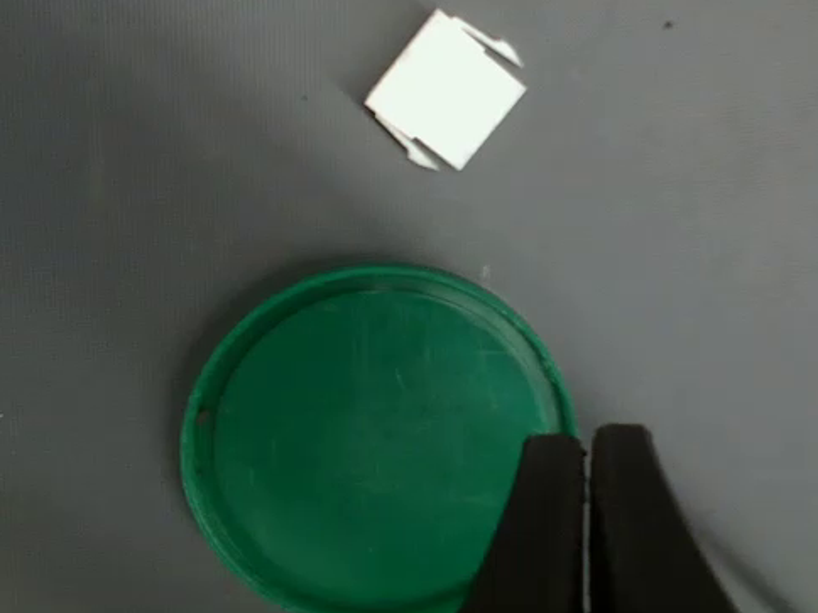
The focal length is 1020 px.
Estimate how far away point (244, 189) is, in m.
0.221
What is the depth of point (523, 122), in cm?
22.5
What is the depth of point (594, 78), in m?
0.225
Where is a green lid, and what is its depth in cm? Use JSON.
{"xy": [359, 419], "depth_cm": 23.1}
